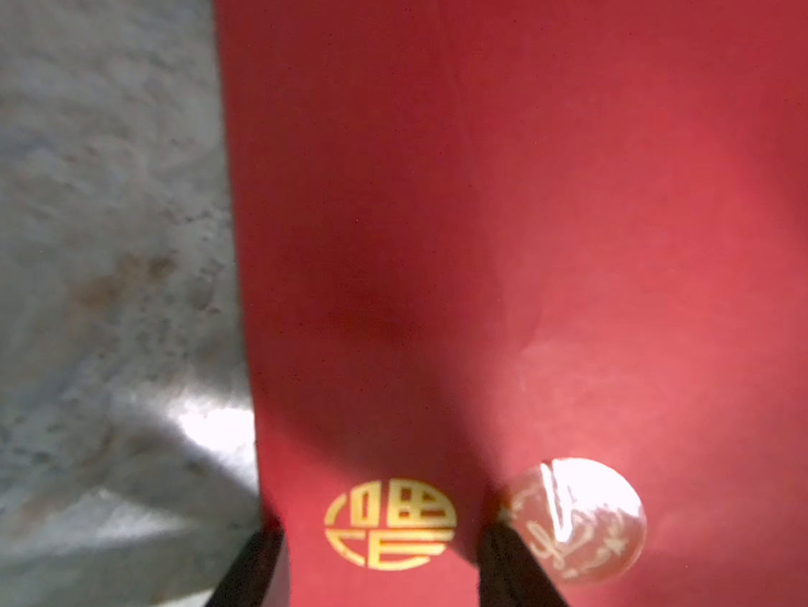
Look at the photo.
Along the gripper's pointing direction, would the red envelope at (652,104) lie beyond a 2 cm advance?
No.
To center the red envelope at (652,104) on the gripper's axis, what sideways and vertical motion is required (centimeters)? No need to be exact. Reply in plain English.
Depth aside, aligning with the red envelope at (652,104) needs a move of 4 cm right and 8 cm up.
